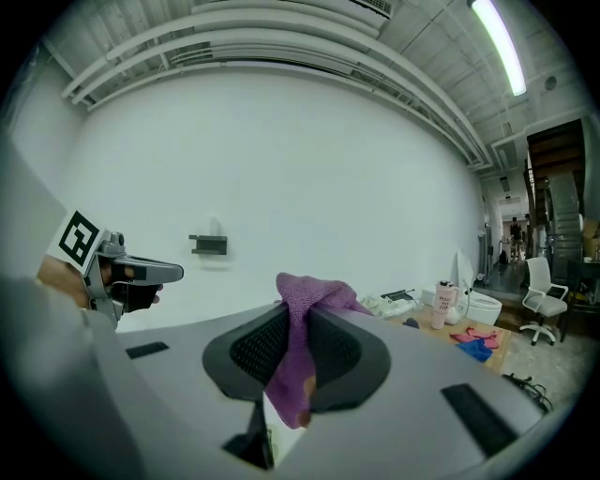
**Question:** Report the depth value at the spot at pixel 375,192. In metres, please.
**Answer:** Roughly 0.848 metres.

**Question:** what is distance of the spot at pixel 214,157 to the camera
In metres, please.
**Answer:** That's 0.621 metres.

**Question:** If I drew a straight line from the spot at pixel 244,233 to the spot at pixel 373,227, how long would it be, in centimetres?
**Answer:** I'd say 75.9 centimetres.

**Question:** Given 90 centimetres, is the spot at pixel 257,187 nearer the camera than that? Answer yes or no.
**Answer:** Yes.

